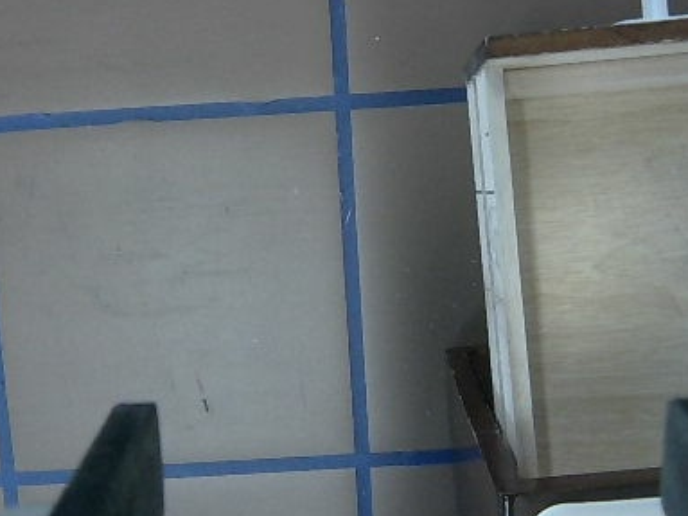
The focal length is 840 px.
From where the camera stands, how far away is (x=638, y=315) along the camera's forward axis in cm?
42.2

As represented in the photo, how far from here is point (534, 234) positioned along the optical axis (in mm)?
421

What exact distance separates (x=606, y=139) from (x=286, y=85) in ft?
0.681

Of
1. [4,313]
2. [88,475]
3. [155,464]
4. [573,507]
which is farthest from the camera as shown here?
[4,313]

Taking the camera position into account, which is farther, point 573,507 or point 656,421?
point 656,421

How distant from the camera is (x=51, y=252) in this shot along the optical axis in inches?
21.63

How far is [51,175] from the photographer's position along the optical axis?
1.775 ft

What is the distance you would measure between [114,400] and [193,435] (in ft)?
0.189

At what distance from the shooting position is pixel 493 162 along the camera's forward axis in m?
0.375

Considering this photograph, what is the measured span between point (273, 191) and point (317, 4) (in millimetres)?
121

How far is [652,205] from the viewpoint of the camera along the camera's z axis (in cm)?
41.8

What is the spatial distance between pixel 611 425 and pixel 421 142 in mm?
208

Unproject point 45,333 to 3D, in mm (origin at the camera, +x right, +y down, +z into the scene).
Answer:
(-196, 49, 559)

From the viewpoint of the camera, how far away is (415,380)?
0.558 meters

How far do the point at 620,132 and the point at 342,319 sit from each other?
220 millimetres

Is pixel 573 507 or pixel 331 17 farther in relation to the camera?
pixel 331 17

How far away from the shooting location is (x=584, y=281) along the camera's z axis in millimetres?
422

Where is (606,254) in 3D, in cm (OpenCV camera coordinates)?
(13.1, -0.2, 42.0)

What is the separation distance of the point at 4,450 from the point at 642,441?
406mm

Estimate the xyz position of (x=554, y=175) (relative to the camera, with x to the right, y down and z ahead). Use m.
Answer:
(0.105, -0.042, 0.419)

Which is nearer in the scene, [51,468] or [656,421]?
[656,421]

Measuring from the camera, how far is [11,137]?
1.764 feet

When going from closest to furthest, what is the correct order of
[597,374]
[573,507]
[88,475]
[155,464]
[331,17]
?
[88,475] < [155,464] < [573,507] < [597,374] < [331,17]
